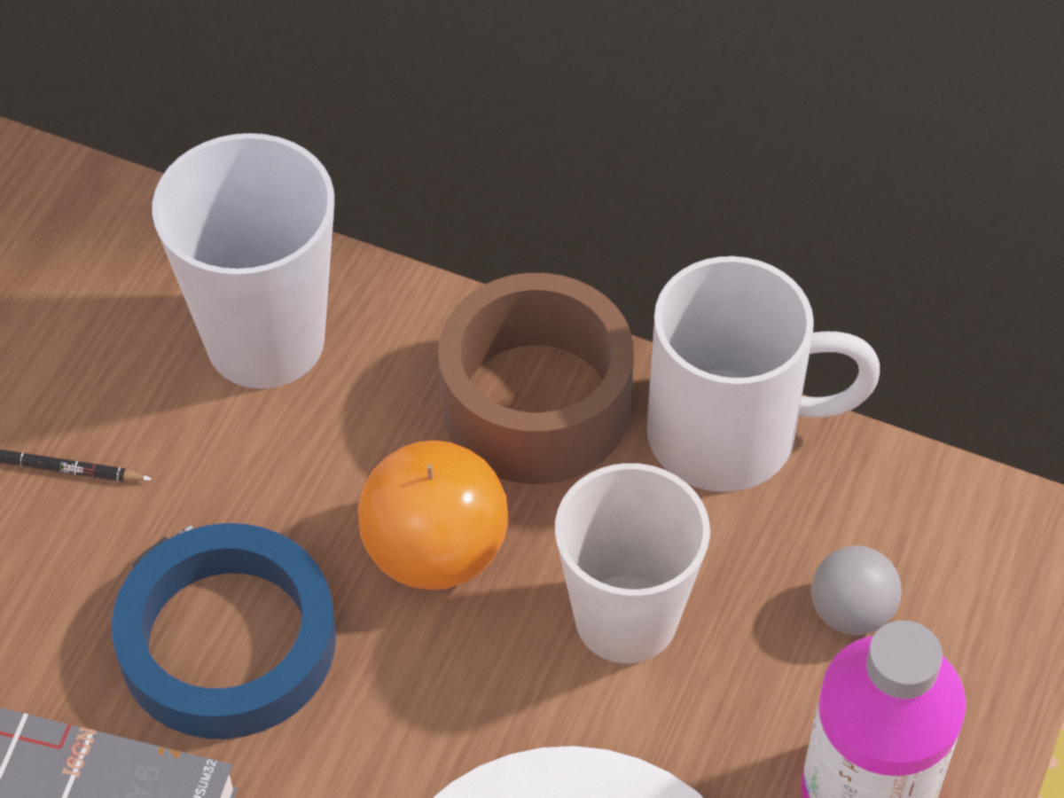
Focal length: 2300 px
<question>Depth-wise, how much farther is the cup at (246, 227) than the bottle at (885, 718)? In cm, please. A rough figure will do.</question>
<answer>approx. 22 cm</answer>
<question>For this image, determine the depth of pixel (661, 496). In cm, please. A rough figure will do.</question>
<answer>approx. 108 cm</answer>
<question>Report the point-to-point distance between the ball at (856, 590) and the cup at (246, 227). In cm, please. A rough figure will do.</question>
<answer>approx. 37 cm</answer>
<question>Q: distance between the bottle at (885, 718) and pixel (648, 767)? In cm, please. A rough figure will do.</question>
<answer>approx. 13 cm</answer>
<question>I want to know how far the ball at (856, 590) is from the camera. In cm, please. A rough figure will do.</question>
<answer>approx. 108 cm</answer>
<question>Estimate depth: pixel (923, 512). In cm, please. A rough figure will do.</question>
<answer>approx. 115 cm</answer>
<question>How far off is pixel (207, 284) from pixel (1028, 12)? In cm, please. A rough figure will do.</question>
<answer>approx. 48 cm</answer>
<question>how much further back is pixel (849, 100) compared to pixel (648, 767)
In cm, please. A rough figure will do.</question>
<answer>approx. 32 cm</answer>
